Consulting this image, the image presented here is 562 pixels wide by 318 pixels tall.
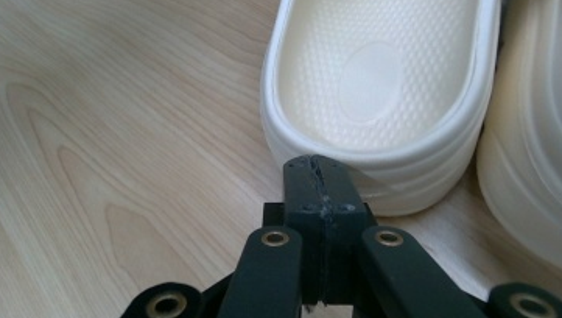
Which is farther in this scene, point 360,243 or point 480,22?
point 480,22

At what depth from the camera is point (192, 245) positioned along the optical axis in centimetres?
15.3

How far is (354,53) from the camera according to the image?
145mm

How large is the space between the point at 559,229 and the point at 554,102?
4.0 cm

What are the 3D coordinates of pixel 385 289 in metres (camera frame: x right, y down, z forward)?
(0.019, 0.023, 0.060)

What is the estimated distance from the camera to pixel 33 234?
0.17m

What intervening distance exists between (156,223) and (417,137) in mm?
122

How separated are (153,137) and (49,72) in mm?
116

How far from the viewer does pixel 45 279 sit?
15.9 cm

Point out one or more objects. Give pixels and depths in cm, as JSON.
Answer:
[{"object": "cream clogs", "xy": [379, 80], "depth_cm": 13.7}]

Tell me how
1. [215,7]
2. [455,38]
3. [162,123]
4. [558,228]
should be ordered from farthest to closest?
1. [215,7]
2. [162,123]
3. [455,38]
4. [558,228]

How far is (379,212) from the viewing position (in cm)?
12.7

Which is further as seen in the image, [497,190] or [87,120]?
[87,120]

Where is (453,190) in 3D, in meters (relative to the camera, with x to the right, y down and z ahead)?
(0.073, 0.013, 0.141)

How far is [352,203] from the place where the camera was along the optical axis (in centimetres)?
7.9

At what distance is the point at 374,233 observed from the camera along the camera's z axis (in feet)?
0.24

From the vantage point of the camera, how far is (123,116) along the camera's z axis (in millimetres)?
203

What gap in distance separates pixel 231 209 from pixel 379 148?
0.08 m
